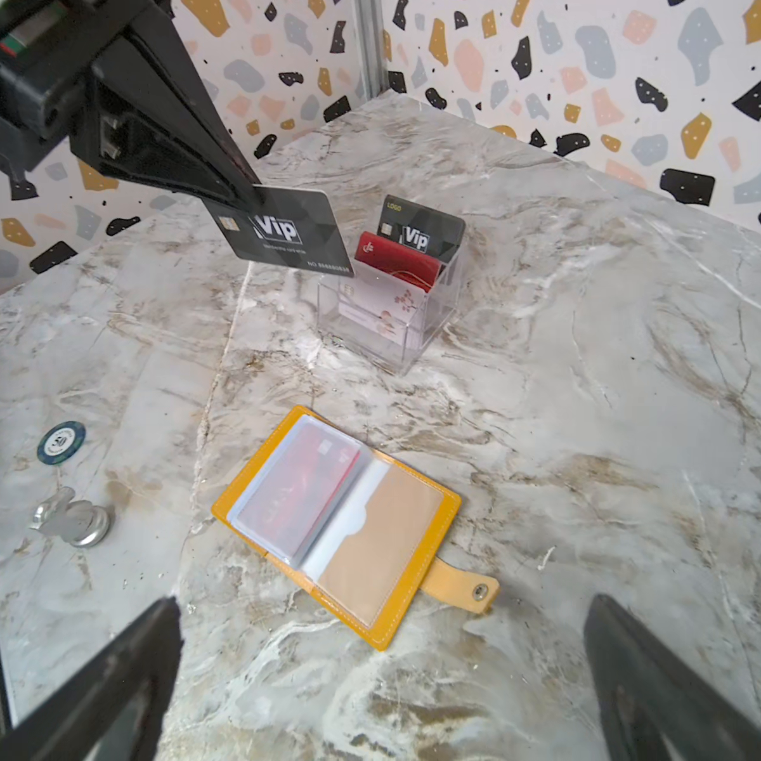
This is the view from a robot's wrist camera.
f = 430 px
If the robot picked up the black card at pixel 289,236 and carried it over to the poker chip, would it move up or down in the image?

down

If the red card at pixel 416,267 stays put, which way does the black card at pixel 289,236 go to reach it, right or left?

right

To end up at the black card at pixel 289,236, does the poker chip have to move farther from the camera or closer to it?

closer

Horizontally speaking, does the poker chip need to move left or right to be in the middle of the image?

right

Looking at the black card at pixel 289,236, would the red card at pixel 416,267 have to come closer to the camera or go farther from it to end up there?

closer

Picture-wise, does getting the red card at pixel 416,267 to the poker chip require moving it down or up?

down

